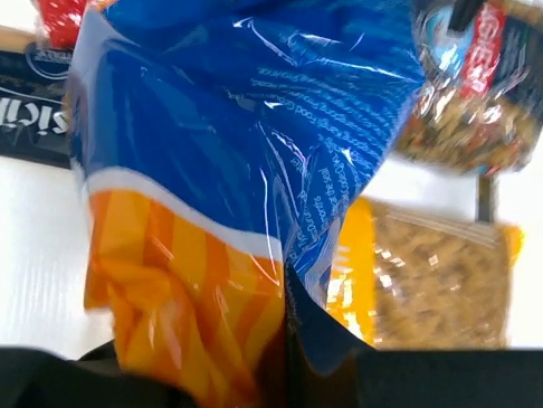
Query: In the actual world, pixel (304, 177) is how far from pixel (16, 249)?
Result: 20.7 centimetres
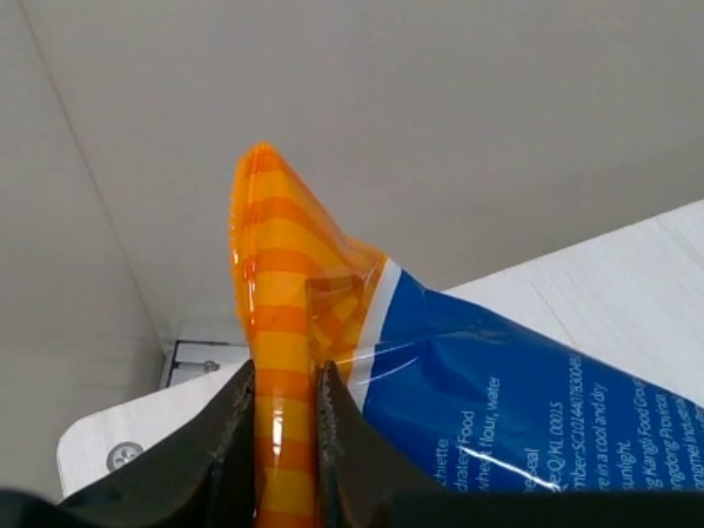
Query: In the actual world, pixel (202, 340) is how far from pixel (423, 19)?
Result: 39.5 centimetres
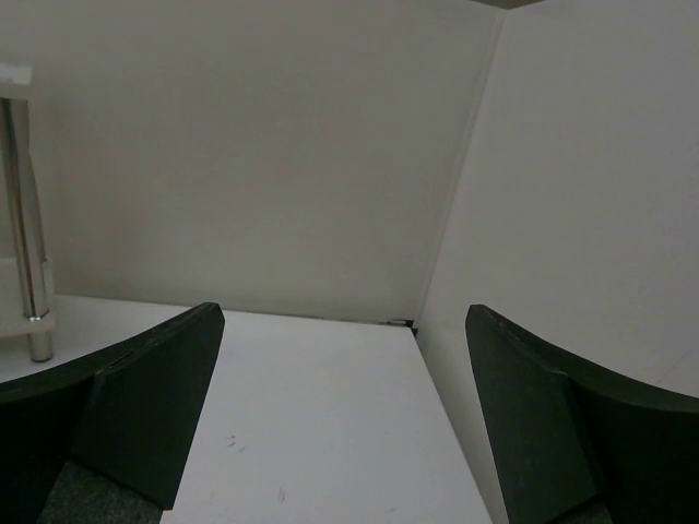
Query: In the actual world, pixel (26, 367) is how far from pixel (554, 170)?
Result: 70.2 centimetres
